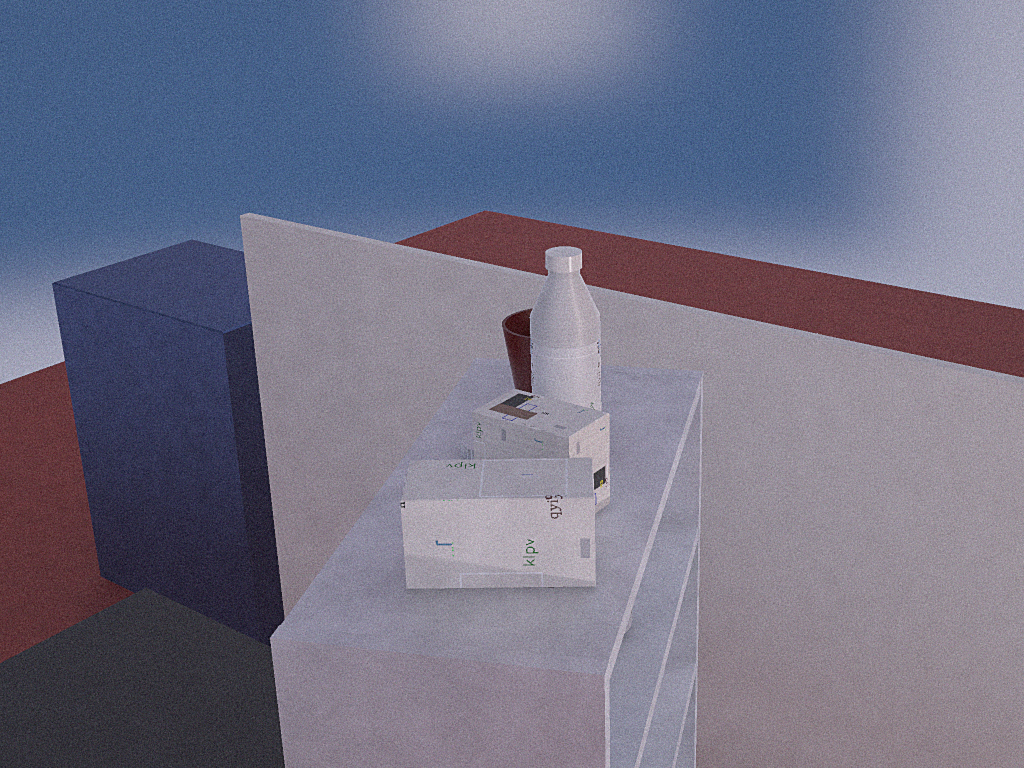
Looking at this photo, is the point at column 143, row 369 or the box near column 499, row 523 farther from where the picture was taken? the point at column 143, row 369
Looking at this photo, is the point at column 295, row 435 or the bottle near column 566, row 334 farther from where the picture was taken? the point at column 295, row 435
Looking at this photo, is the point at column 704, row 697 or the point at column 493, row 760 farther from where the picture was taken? the point at column 704, row 697
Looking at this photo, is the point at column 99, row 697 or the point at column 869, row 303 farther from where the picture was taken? the point at column 869, row 303
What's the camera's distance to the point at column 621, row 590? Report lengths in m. approximately 1.01 m
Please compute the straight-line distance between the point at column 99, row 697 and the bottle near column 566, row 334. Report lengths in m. approximately 1.23 m
